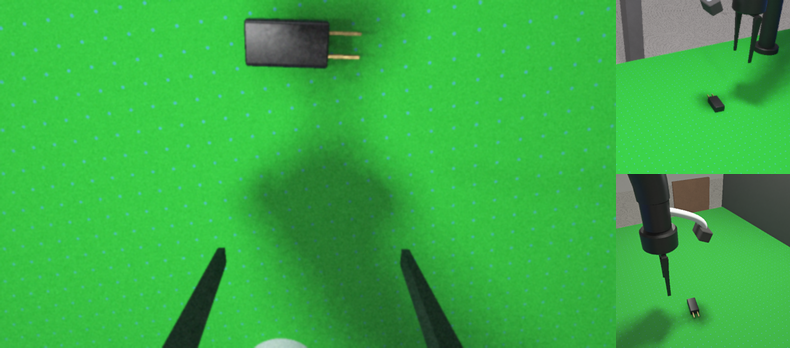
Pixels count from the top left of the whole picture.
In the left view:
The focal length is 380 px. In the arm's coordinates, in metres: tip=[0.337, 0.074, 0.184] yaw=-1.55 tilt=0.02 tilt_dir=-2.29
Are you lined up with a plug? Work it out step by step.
Plug: at (290, 43)
Spot straight below the gripper: (310, 143)
Offset right in the picture ≈ -0.012 m
Offset up in the picture ≈ 0.065 m
Picture right, in the arm's axes = (cos(yaw), sin(yaw)) = (cos(-1.55), sin(-1.55)) = (0.021, -1.000)
Picture up, in the arm's axes = (-sin(yaw), cos(yaw)) = (1.000, 0.021)
Move = offset right × picture right + offset up × picture up = -0.012 × (0.021, -1.000) + 0.065 × (1.000, 0.021) = (0.065, 0.013) m
Goal = tip + move = (0.337, 0.074) + (0.065, 0.013) = (0.402, 0.087) m
Distance to move = √(0.065² + 0.013²) = 0.066 m
Lined up (within 0.02 m)? 0.066 ≥ 0.02, so no
